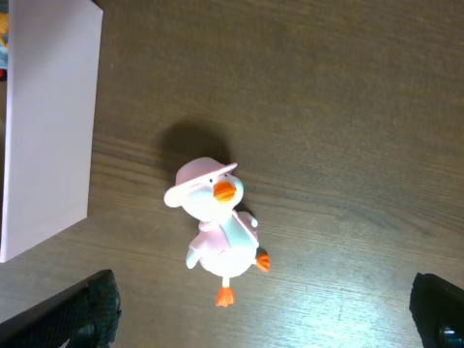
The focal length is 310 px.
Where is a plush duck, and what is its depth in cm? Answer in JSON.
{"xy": [206, 192], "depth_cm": 24.6}
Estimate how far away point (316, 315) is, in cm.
32.3
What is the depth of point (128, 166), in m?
0.290
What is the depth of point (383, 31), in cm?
29.3
